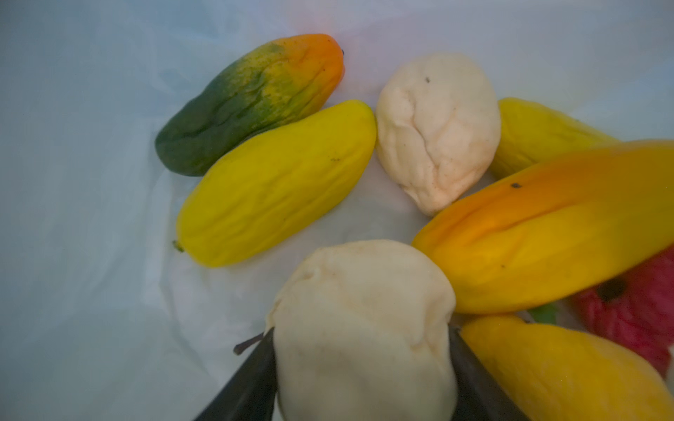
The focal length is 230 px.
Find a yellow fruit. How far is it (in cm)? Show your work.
Pixel: (275, 185)
Opposite edges: (177, 242), (375, 125)
Span in pixels = sqrt((375 - 177)**2 + (242 - 125)**2) = 230 px
True span ~ 11.9 cm
Distance = focal length * true span / span in pixels = 230 * 11.9 / 230 = 11.9 cm
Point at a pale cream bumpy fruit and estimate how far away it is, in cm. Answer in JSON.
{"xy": [347, 320], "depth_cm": 7.3}
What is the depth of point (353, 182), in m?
0.134
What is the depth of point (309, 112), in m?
0.141
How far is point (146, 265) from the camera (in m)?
0.146
